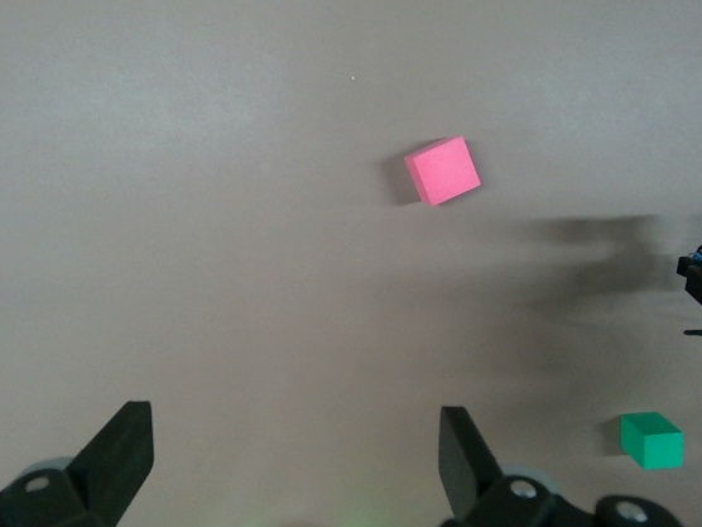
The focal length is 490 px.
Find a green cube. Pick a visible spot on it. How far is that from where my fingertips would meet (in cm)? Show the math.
Where the fingertips would meet: pixel (296, 433), depth ≈ 16.4 cm
Green cube: pixel (652, 441), depth ≈ 61.8 cm
Forward = object depth - fingertip depth = 61.8 - 16.4 = 45.4 cm
Right of the fingertips ≈ 42.4 cm
Down from the fingertips ≈ 18.4 cm
Distance = √(forward² + right² + down²) = √(45.4² + 42.4² + 18.4²) = 64.8 cm
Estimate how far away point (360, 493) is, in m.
0.689
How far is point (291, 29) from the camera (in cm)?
57.0
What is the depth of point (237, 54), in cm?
57.6
